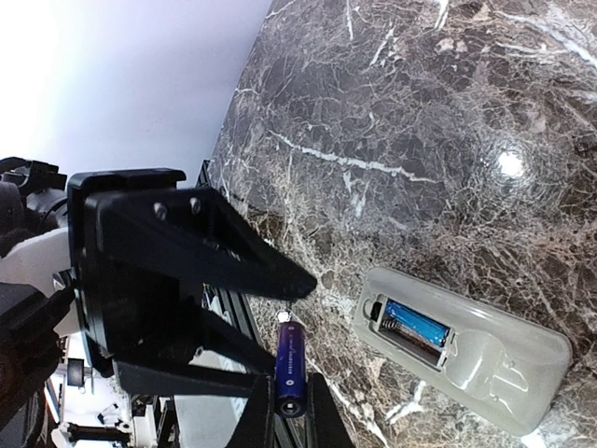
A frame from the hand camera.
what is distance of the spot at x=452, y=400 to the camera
141 millimeters.

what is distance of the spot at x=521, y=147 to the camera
131 millimeters.

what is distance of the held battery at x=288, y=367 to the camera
94 millimeters.

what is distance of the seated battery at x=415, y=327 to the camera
155 millimeters.

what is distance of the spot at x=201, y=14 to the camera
523 millimeters.

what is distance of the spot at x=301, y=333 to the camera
111 millimeters.

